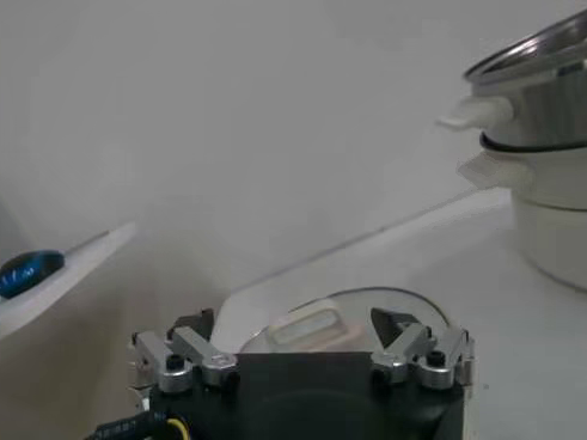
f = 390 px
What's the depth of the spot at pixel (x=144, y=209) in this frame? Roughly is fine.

70 cm.

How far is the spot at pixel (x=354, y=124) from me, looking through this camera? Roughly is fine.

67 cm.

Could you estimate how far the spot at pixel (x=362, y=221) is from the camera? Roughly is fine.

71 cm.

